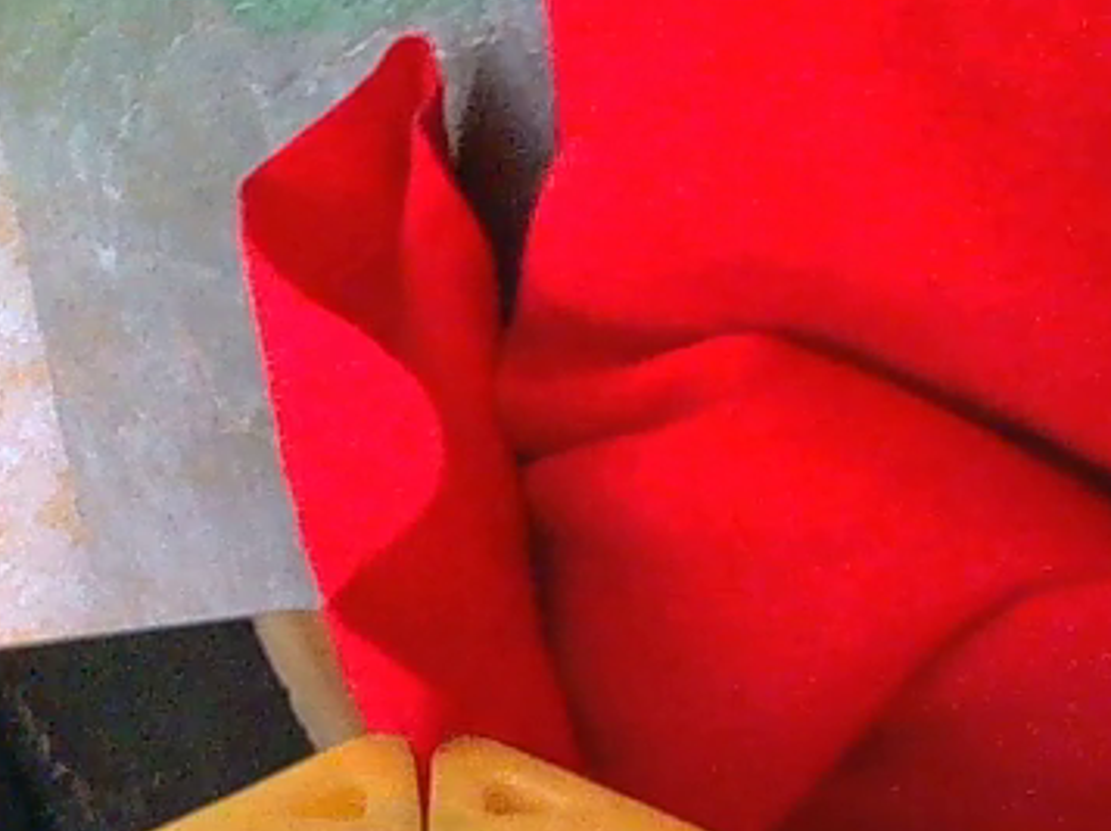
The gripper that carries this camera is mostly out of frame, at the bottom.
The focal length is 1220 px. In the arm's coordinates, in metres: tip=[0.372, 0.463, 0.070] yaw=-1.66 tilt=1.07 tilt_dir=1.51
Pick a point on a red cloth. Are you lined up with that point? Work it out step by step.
Red cloth: at (919, 487)
Spot straight below the gripper: (686, 685)
Gap right in the image ≈ 0.012 m
Gap up in the image ≈ 0.024 m
Image right, in the arm's axes = (cos(yaw), sin(yaw)) = (cos(-1.66), sin(-1.66)) = (-0.089, -0.996)
Image up, in the arm's axes = (-sin(yaw), cos(yaw)) = (0.996, -0.089)
Move = gap right × image right + gap up × image up = 0.012 × (-0.089, -0.996) + 0.024 × (0.996, -0.089) = (0.023, -0.014) m
Goal = tip + move = (0.372, 0.463) + (0.023, -0.014) = (0.395, 0.449) m
Length of the move = √(0.023² + (-0.014)²) = 0.027 m
Lined up (within 0.02 m)? 0.027 ≥ 0.02, so no
